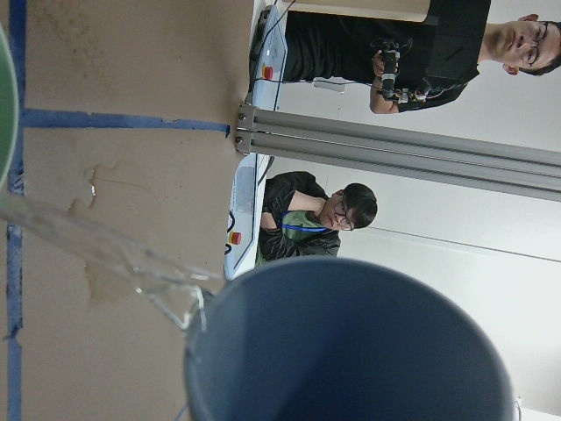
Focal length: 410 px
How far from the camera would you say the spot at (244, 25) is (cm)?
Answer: The camera is 54.5 cm from the spot at (244, 25).
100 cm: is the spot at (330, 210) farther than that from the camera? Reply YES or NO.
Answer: YES
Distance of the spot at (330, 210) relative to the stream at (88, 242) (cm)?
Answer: Best guess: 153.8 cm.
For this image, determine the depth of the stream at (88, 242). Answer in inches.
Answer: Maybe 11.3 in.
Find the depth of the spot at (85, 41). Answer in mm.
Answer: That's 254 mm.
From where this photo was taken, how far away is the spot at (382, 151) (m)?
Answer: The depth is 0.539 m.
